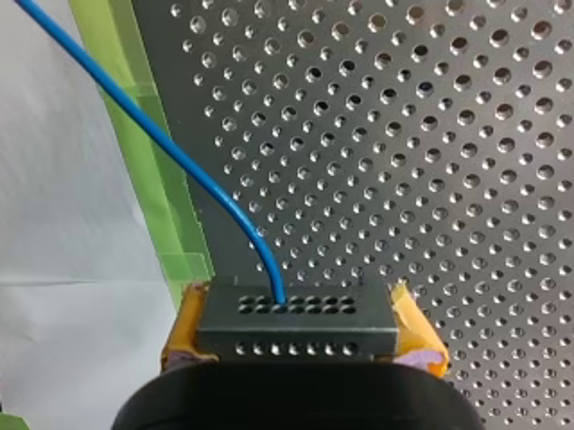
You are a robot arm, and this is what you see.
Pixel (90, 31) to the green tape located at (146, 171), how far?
9.4cm
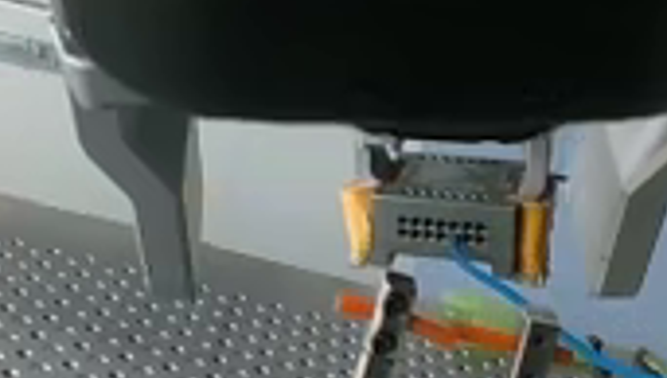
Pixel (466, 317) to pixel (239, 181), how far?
53.8cm
